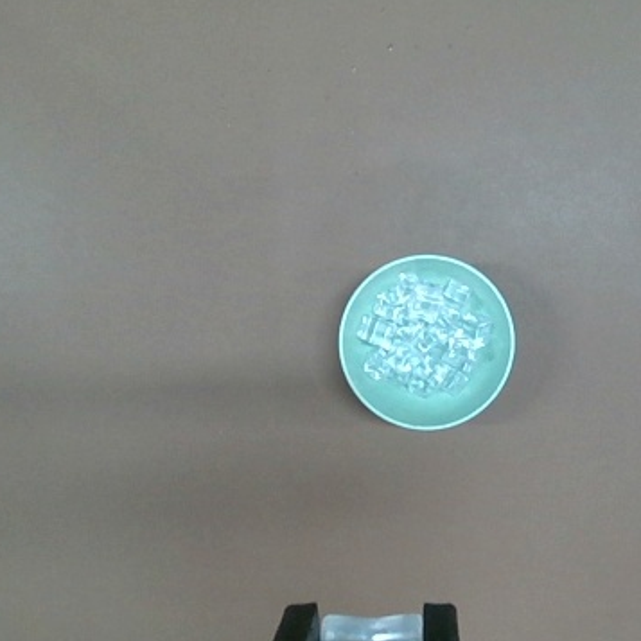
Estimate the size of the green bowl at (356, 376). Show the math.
Real span ≈ 13.8 cm
Edge pixels: (338, 342), (516, 342)
Span in pixels = 516 - 338 = 178 px
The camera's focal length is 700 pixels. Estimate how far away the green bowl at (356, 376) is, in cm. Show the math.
Distance = focal length · real span / span in pixels = 700 · 13.8 / 178 = 54.3 cm
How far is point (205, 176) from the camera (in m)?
0.56
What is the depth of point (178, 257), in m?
0.58
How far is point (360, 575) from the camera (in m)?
0.62
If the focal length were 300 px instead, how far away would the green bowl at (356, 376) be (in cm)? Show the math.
Distance = focal length · real span / span in pixels = 300 · 13.8 / 178 = 23.3 cm
